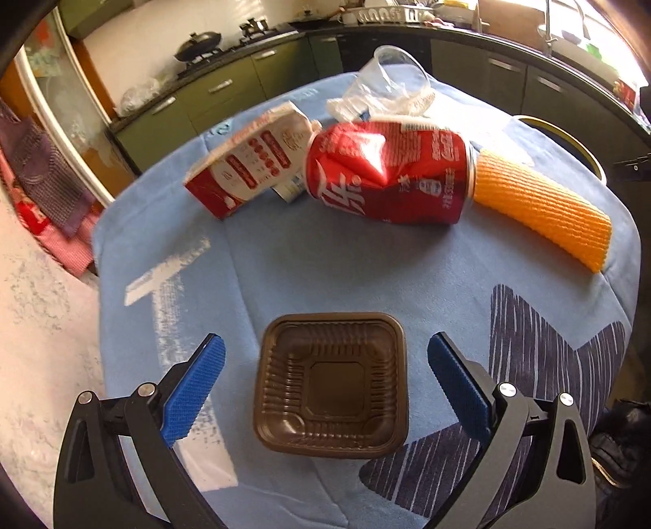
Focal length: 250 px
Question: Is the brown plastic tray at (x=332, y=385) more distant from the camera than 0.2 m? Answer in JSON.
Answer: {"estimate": false}

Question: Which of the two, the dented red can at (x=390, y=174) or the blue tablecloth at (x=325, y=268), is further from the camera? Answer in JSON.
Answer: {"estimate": "blue tablecloth"}

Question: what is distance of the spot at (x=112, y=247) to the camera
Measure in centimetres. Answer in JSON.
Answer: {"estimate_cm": 25.5}

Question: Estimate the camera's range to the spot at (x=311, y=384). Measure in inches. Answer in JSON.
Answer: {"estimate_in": 4.7}

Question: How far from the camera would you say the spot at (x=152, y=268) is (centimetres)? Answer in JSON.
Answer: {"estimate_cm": 21.1}

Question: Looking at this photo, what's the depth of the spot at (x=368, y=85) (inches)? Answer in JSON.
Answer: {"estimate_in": 8.6}

